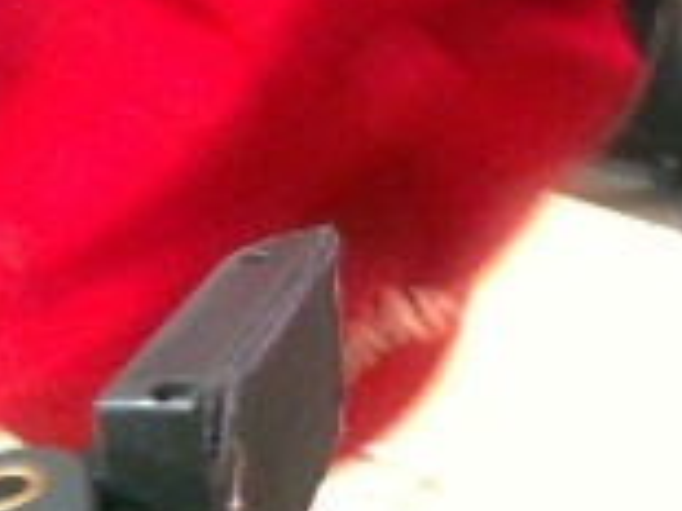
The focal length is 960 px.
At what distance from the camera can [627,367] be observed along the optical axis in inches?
20.31

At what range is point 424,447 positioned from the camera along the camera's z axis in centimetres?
49.3

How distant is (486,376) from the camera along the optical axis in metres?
0.531

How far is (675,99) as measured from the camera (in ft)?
5.779

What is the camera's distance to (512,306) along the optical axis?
583mm

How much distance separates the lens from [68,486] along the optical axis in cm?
7.2

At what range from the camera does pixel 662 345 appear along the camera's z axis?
52.5cm

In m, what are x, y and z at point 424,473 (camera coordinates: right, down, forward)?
(0.043, 0.107, 0.473)

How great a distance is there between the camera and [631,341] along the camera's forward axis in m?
0.535

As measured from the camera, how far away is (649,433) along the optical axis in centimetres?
46.9

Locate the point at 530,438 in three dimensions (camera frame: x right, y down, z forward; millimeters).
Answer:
(98, 94, 484)
